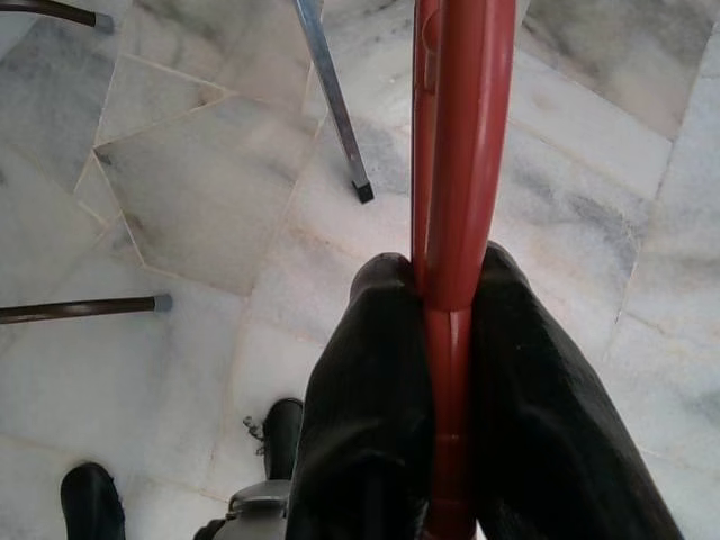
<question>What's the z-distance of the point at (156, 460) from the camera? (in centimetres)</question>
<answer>65.3 cm</answer>
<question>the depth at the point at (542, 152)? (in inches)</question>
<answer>29.6 in</answer>
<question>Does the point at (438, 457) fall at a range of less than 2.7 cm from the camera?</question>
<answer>no</answer>
